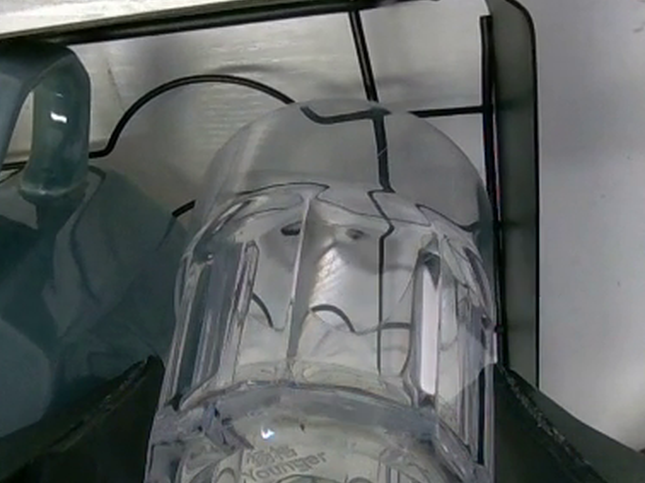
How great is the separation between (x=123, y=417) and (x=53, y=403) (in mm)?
21

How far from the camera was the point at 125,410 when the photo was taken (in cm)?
11.8

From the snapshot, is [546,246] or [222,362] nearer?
[222,362]

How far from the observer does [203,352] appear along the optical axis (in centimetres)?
12.0

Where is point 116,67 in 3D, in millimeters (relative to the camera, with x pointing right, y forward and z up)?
(-63, 214, 53)

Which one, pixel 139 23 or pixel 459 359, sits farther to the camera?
pixel 139 23

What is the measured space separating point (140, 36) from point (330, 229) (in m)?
0.114

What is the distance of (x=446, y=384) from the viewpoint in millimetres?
121

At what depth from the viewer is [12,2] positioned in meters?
0.211

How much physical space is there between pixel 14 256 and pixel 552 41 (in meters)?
0.161

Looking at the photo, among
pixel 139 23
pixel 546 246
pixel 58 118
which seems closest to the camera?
pixel 58 118

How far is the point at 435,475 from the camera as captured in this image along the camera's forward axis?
119 millimetres

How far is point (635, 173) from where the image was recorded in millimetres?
217

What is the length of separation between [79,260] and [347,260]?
0.069m

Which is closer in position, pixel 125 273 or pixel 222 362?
pixel 222 362

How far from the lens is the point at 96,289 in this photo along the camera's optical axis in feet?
0.515

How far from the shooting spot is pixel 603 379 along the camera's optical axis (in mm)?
247

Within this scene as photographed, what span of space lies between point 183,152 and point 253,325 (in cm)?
11.5

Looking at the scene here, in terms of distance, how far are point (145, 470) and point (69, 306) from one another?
1.63 inches

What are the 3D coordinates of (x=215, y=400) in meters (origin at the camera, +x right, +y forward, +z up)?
(-0.018, 0.113, -0.027)

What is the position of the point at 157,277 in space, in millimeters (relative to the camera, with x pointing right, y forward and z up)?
(-44, 180, -10)

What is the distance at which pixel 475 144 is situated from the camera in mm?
217

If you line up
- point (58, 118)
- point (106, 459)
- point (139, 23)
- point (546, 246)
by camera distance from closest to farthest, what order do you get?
point (106, 459), point (58, 118), point (139, 23), point (546, 246)
